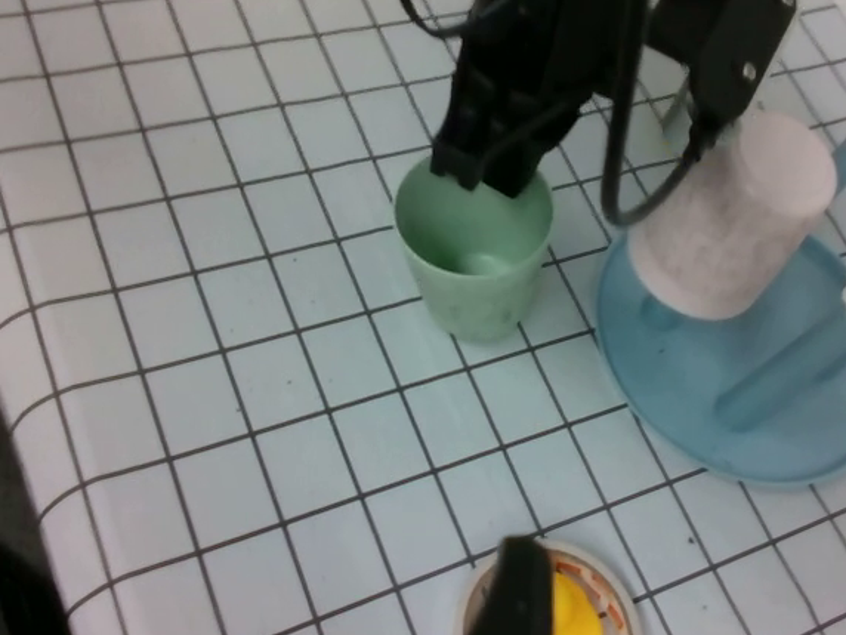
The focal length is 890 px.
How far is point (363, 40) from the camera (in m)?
0.567
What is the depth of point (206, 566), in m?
0.414
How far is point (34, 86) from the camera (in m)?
0.506
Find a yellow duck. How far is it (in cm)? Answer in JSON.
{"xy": [577, 626], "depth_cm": 40.5}
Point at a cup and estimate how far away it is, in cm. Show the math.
Position in the image: (475, 243)
Edge pixels: (402, 243), (540, 263)
Size in the image = sqrt((540 - 402)^2 + (263 - 243)^2) = 139 px
Real size ≈ 7.0 cm
Depth = focal length * real size / size in the image = 890 * 7.0 / 139 = 44.8 cm
